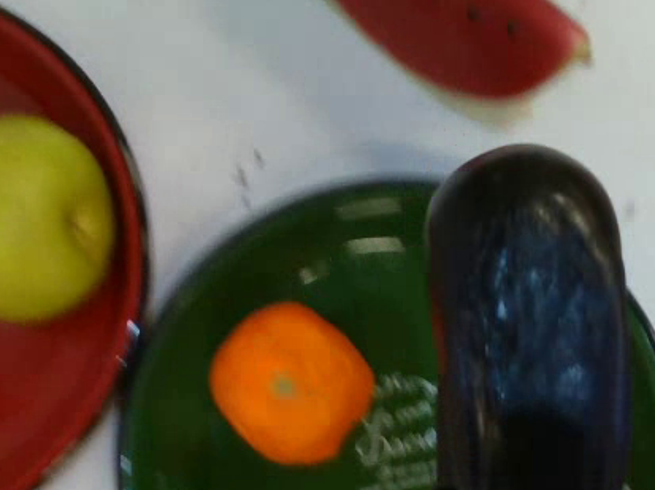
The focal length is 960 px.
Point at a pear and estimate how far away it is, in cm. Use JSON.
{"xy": [3, 216], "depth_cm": 35.6}
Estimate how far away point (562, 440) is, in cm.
14.8
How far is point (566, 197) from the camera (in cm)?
14.7
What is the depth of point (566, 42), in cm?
37.0
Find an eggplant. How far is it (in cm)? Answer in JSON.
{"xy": [522, 232], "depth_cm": 14.5}
